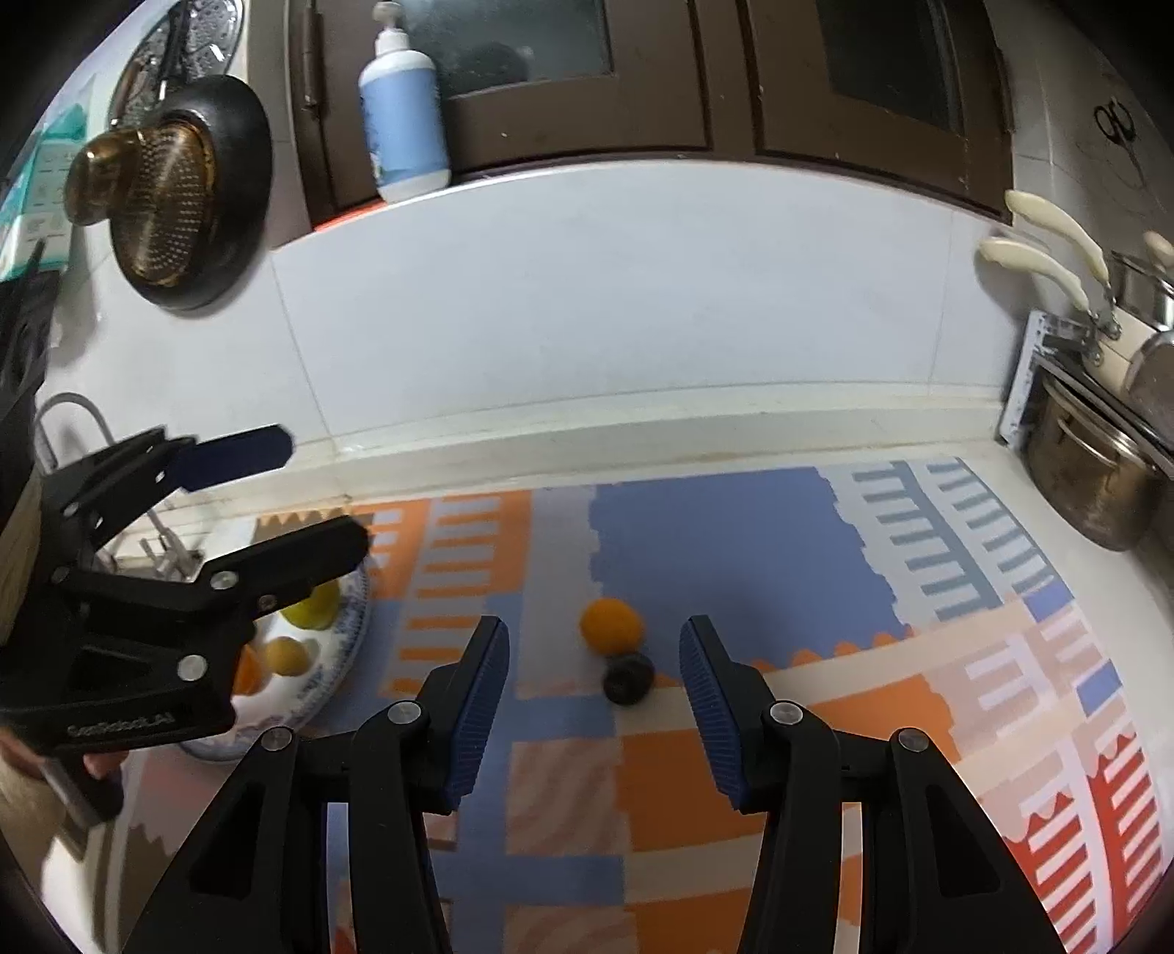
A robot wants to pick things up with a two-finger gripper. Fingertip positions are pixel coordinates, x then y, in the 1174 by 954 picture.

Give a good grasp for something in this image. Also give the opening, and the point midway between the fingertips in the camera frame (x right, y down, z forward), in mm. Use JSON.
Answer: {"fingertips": [[583, 678], [655, 630]], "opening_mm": 48, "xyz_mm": [14, 80, 235]}

